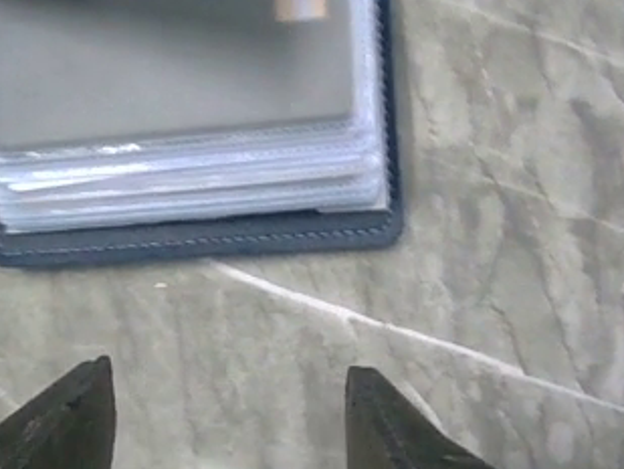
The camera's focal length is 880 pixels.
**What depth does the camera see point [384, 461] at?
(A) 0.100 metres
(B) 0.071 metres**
(A) 0.100 metres

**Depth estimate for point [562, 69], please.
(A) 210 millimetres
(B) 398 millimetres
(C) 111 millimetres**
(A) 210 millimetres

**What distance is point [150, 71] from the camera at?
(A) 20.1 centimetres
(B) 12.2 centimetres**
(A) 20.1 centimetres

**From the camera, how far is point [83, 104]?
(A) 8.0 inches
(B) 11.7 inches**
(A) 8.0 inches

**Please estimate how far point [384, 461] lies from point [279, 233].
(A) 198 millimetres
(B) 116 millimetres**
(B) 116 millimetres

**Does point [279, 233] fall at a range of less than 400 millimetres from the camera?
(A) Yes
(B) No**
(A) Yes

